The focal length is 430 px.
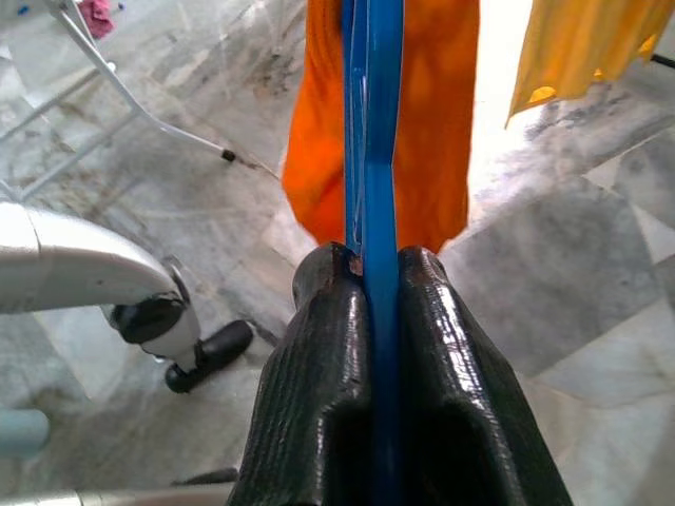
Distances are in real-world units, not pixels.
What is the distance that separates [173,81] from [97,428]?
3.097 ft

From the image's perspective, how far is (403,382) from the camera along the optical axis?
0.067 meters

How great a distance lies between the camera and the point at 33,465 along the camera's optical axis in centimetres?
84.5

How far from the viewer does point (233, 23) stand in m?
1.340

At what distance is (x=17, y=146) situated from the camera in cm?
121.9

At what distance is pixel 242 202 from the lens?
1.028 m

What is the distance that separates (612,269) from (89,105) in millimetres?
1430

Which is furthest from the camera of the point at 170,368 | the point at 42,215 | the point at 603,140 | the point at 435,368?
the point at 603,140

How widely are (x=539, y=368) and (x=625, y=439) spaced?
0.549 ft

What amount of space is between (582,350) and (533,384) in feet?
0.385

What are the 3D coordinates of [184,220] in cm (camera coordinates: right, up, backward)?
(-36.9, 6.6, -102.6)

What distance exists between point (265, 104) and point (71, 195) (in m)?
0.559

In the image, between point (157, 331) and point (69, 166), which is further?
point (69, 166)

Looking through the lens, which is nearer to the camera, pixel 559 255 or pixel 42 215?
pixel 42 215

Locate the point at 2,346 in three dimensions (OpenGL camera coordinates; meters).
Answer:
(-0.743, -0.218, -0.946)

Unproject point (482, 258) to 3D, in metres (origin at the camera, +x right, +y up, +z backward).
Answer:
(0.304, -0.022, -0.894)

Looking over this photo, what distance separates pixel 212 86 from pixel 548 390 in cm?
113.0

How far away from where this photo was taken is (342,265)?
0.267 ft

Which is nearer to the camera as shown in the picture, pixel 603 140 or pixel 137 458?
pixel 137 458

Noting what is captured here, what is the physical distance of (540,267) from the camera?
875 millimetres

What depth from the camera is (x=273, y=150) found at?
3.569 ft

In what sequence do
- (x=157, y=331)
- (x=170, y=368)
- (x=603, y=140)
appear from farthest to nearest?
1. (x=603, y=140)
2. (x=170, y=368)
3. (x=157, y=331)

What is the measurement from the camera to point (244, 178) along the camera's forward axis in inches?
41.68
